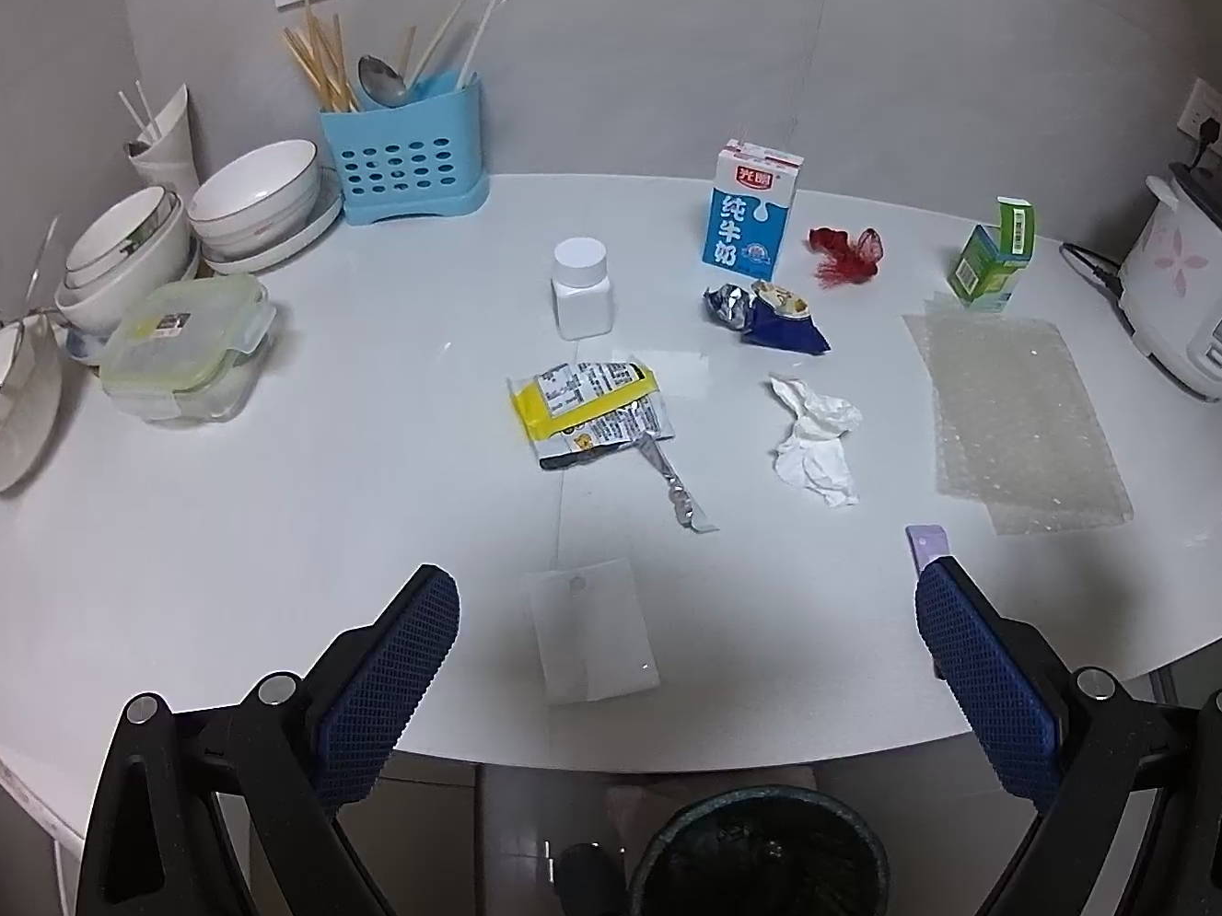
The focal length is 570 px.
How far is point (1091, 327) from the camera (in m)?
0.521
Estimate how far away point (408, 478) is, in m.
0.332
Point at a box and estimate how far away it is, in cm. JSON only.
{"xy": [754, 179], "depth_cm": 41.8}
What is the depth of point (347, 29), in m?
0.391
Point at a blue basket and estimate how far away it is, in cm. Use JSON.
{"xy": [412, 158], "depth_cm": 45.2}
